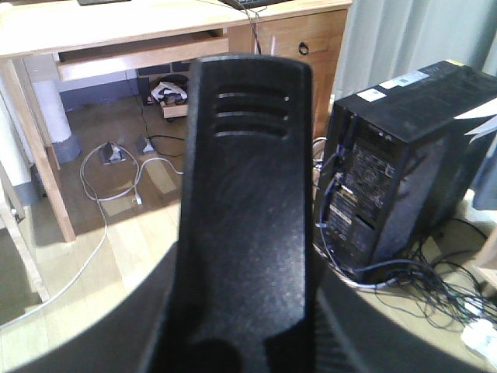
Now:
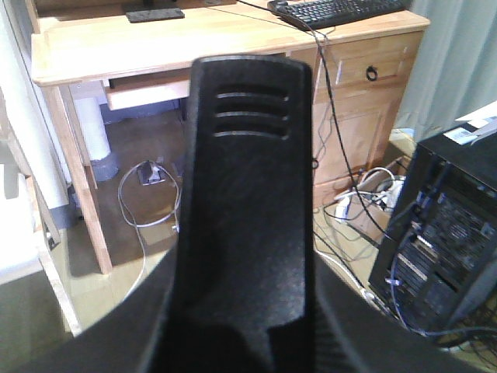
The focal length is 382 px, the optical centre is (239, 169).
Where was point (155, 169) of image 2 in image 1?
[116, 149]
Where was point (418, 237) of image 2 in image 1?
[342, 186]
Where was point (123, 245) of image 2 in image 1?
[85, 217]
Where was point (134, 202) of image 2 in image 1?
[96, 179]
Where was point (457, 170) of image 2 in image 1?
[363, 121]
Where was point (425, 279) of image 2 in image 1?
[350, 223]
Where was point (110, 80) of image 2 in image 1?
[60, 53]
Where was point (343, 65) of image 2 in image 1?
[277, 41]
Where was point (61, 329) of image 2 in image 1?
[28, 289]
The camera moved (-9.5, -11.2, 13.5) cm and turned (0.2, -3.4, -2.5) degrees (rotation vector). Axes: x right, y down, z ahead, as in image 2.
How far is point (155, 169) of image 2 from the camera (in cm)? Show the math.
In image 1: (116, 149)
Lens distortion: small
Corrected for the turn = (116, 149) rotated by (-0.2, 3.4, 2.5) degrees = (142, 146)
Shift in y = 146 - 169 = -23 px
Pixels from centre = 146 - 169 = -23 px
Depth = (focal length × move down - pixels from centre × move ahead) / shift = (382 × (-11.2) - (-23) × 13.5) / (-23) = (-4278.4 - (-310.5)) / (-23) = -3967.9 / (-23) = 172.5 cm
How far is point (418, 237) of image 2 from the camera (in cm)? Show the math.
In image 1: (342, 186)
Lens distortion: small
Corrected for the turn = (342, 186) rotated by (-0.2, 3.4, 2.5) degrees = (366, 193)
Shift in x = 366 - 418 = -52 px
Pixels from centre = 366 - 239 = 127 px
Depth = (focal length × move right - pixels from centre × move ahead) / shift = (382 × (-9.5) - 127 × 13.5) / (-52) = (-3629 - 1714.5) / (-52) = -5343.5 / (-52) = 102.8 cm
